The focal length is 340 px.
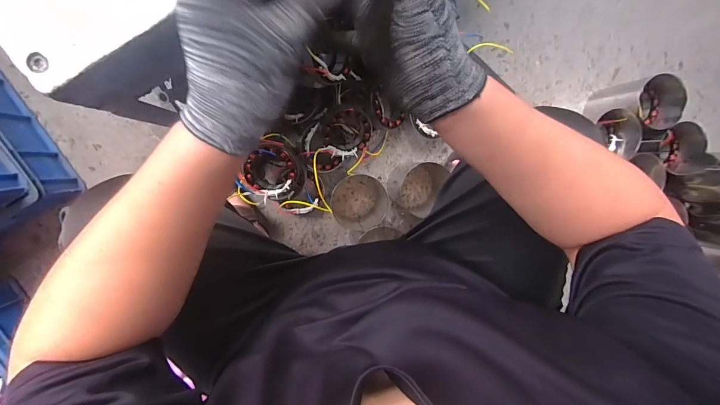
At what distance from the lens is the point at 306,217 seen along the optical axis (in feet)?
2.81

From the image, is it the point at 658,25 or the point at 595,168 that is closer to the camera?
the point at 595,168

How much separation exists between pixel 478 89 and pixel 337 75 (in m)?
0.44

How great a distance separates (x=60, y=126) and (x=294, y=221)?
562 mm

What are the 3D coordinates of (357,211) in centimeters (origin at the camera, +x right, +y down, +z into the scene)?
(-0.5, 2.4, 86.4)

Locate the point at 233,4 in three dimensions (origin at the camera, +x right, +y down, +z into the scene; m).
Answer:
(-0.074, -0.116, 0.197)

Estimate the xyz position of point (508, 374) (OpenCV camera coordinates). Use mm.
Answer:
(104, 121, 236)

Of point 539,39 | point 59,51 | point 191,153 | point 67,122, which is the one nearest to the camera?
point 191,153

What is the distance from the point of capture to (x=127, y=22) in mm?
369

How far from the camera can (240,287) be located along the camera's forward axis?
0.44 metres

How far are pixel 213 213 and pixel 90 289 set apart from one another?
0.10 metres

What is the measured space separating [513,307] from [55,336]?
1.282ft

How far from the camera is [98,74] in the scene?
0.43m

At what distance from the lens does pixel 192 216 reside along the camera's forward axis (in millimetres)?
267

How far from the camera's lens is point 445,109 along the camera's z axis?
27.3 centimetres

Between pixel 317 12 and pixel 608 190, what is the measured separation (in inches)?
11.31

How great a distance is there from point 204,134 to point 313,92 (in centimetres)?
56.9

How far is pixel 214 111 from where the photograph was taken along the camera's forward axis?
0.22 m

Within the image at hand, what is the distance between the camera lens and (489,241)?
1.409 ft

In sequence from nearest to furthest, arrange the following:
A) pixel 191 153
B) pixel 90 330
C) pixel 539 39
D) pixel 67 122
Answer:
pixel 191 153
pixel 90 330
pixel 67 122
pixel 539 39

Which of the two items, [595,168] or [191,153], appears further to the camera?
[595,168]

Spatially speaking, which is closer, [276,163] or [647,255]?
[647,255]

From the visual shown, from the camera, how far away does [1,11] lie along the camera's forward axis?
0.35 meters
